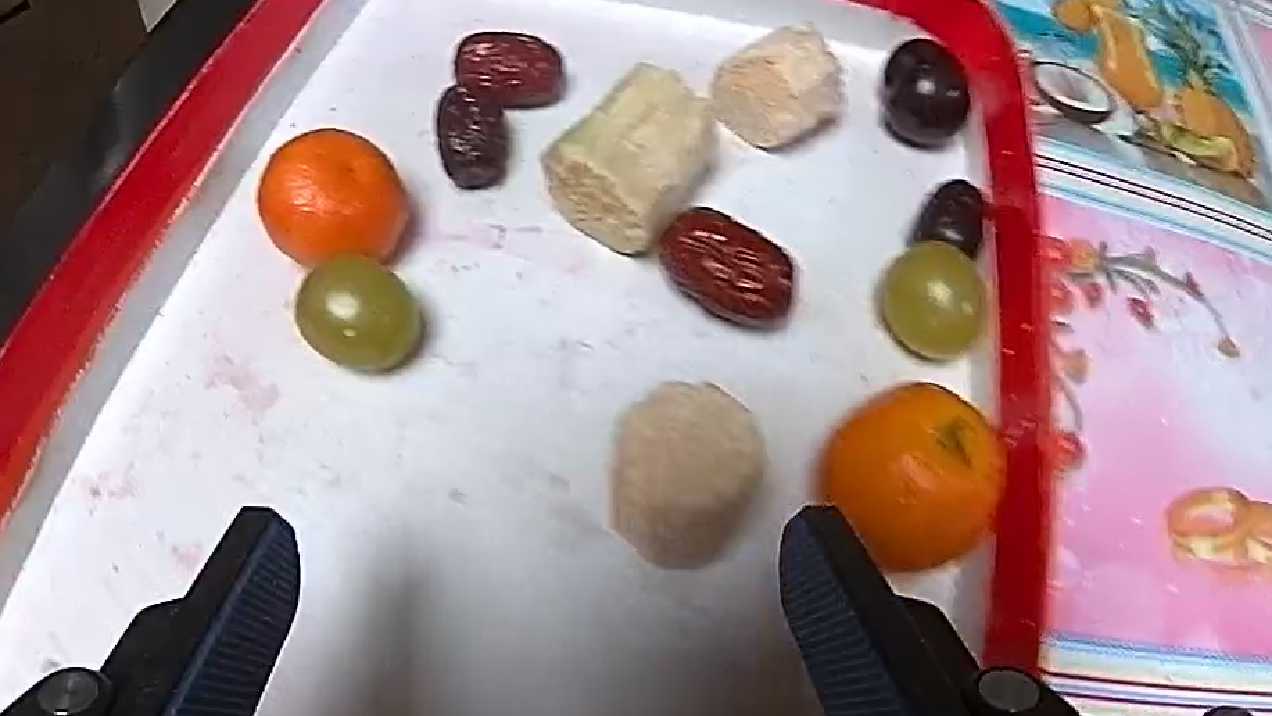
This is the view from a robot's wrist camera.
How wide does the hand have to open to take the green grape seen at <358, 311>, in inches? About 1.1 inches
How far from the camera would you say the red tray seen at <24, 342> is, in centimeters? About 16.0 centimeters
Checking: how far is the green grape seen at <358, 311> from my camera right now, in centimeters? About 17.2 centimeters
